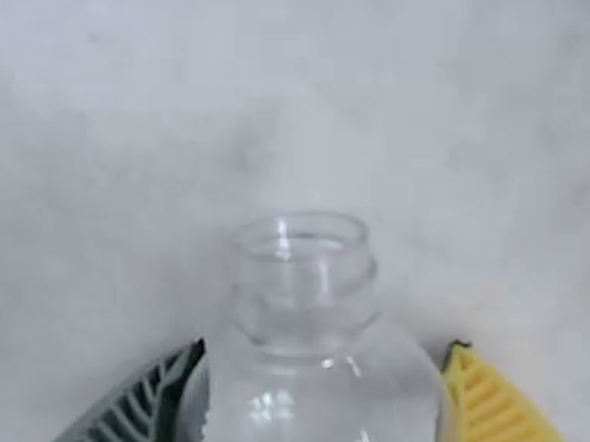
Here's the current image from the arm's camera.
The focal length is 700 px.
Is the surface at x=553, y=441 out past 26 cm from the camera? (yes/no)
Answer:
no
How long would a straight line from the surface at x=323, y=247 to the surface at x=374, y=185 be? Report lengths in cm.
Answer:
1.5 cm
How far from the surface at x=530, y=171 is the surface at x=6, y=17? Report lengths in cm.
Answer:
8.4 cm
